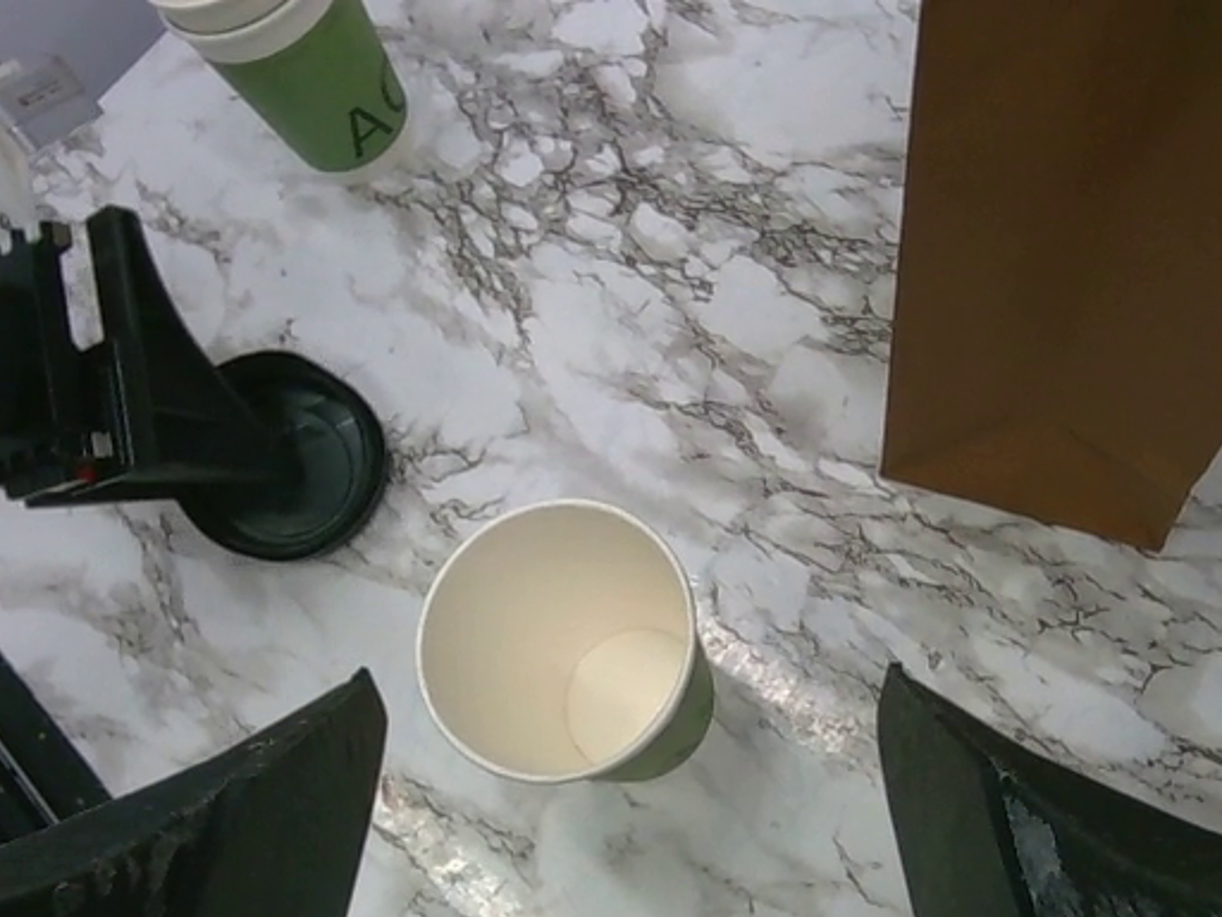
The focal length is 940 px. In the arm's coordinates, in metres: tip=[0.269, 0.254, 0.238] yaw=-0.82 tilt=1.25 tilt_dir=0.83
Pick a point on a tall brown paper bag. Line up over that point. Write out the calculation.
Tall brown paper bag: at (1144, 177)
Going straight down, the gripper lands at: (777, 838)
Offset right in the image ≈ 0.113 m
Offset up in the image ≈ 0.133 m
Image right, in the arm's axes = (cos(yaw), sin(yaw)) = (cos(-0.82), sin(-0.82)) = (0.682, -0.731)
Image up, in the arm's axes = (-sin(yaw), cos(yaw)) = (0.731, 0.682)
Move = offset right × image right + offset up × image up = 0.113 × (0.682, -0.731) + 0.133 × (0.731, 0.682) = (0.174, 0.008) m
Goal = tip + move = (0.269, 0.254) + (0.174, 0.008) = (0.443, 0.262) m
Distance to move = √(0.174² + 0.008²) = 0.174 m
Already lined up (within 0.02 m)? 0.174 ≥ 0.02, so no
